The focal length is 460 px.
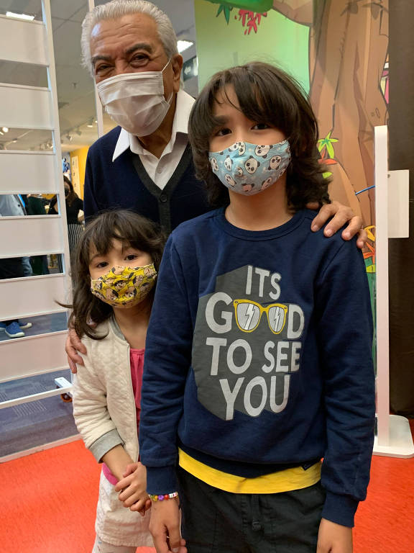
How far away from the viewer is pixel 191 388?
2.82ft

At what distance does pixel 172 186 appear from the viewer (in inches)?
50.5

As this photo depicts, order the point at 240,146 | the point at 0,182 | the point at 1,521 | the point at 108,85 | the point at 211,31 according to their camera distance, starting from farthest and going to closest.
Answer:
1. the point at 211,31
2. the point at 0,182
3. the point at 1,521
4. the point at 108,85
5. the point at 240,146

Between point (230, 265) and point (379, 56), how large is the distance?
2.36 meters

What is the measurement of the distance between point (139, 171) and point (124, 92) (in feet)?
0.73

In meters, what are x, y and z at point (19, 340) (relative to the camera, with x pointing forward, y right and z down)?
(2.61, -1.08, 0.37)

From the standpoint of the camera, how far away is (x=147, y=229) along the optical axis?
1.15 metres

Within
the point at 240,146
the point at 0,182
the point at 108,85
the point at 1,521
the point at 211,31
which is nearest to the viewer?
the point at 240,146

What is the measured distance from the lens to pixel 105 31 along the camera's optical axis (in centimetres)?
119

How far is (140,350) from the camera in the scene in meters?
1.13

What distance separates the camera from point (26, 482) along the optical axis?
2203 millimetres

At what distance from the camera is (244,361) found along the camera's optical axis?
81cm

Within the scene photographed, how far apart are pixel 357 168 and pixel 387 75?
20.7 inches

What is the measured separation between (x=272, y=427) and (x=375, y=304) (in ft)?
5.52

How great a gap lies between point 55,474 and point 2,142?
5.83 feet

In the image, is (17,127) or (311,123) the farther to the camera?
(17,127)

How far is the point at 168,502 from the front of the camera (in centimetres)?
88

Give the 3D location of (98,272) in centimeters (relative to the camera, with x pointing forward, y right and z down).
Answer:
(111, -27, -1)

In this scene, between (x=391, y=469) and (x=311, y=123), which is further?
(x=391, y=469)

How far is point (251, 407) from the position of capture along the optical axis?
0.80 metres

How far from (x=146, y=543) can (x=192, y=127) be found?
1.04 m

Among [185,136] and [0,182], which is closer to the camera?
[185,136]

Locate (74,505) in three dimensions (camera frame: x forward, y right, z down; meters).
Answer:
(1.99, -0.58, 1.00)
